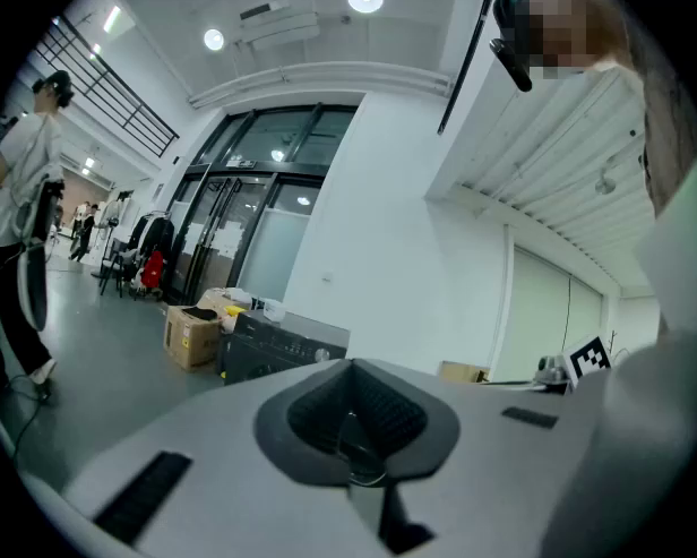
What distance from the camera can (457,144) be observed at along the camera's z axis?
991 mm

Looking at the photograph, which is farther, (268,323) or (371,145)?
(371,145)

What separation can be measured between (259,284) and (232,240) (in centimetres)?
84.7

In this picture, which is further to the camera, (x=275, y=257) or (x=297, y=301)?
(x=275, y=257)

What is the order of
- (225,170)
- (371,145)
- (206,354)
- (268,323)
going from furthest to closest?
(225,170) > (371,145) > (206,354) > (268,323)

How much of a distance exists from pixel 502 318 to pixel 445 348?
78.0 cm

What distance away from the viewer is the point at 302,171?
2188mm

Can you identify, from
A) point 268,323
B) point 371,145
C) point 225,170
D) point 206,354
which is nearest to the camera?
point 268,323

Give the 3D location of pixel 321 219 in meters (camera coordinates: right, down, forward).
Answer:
(-0.289, -0.652, 1.782)

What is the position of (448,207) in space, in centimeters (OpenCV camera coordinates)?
(114.7, -81.8, 170.7)

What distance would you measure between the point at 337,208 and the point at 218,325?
168.3cm

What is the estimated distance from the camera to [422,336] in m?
1.537

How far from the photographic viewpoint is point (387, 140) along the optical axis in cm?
189.2

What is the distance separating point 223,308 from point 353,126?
291.0 cm

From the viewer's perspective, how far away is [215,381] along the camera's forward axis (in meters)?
1.163

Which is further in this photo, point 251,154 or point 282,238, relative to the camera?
point 251,154

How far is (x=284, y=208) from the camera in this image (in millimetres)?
2317

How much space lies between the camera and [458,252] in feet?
5.350

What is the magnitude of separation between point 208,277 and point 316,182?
2154 millimetres

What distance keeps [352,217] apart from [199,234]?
2.556 metres

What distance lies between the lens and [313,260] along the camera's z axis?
1.718m

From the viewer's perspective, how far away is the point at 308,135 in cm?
260.2

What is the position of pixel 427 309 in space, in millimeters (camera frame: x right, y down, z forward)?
(769, 301, 1570)
